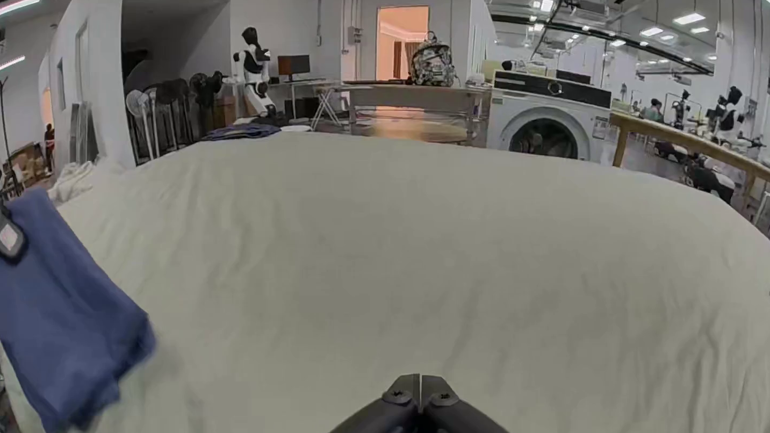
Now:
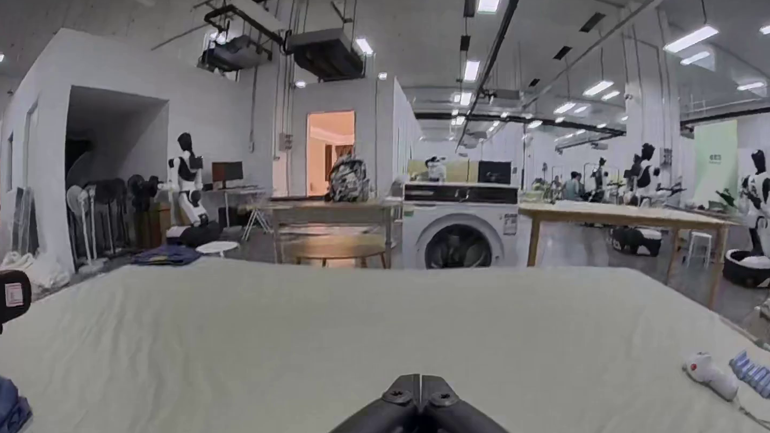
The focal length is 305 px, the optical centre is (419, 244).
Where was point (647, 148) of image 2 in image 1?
[734, 91]
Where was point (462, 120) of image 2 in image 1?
[540, 27]
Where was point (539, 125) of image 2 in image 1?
[622, 45]
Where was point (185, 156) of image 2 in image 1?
[250, 49]
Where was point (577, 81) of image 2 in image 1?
[667, 7]
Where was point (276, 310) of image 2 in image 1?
[372, 169]
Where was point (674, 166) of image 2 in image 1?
[757, 119]
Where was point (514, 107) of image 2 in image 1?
[597, 21]
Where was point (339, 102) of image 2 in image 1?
out of view
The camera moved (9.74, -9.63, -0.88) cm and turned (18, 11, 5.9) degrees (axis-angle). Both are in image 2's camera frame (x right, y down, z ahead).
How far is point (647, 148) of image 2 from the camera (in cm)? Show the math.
In image 1: (734, 91)
Lens distortion: too large to triangulate
Estimated depth ≈ 337.7 cm
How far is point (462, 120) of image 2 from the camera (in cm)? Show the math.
In image 1: (540, 27)
Lens distortion: too large to triangulate
Estimated depth ≈ 803.2 cm
